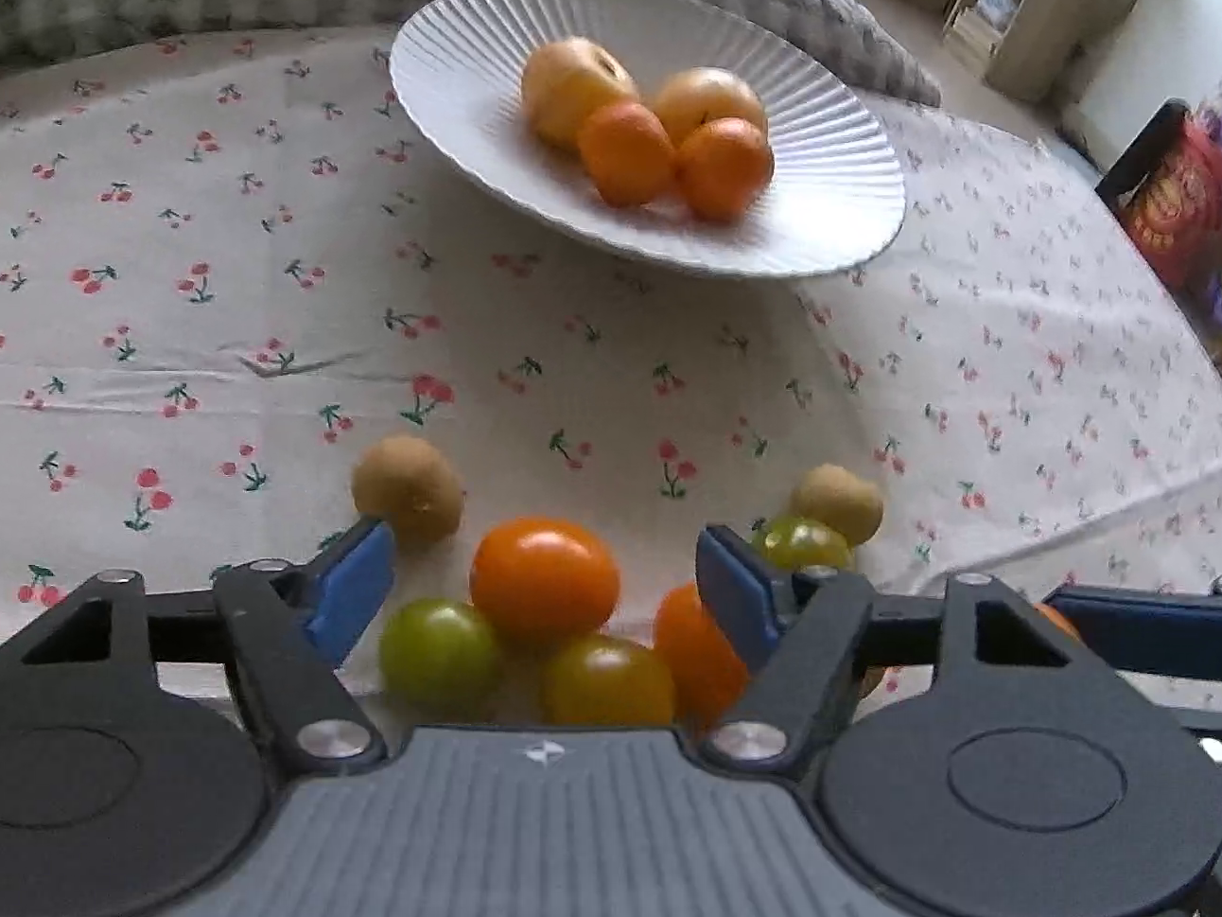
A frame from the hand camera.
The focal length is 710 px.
the orange tomato width estimate - 0.034 meters
nearer of the orange tomato and the white ribbed plate - The orange tomato
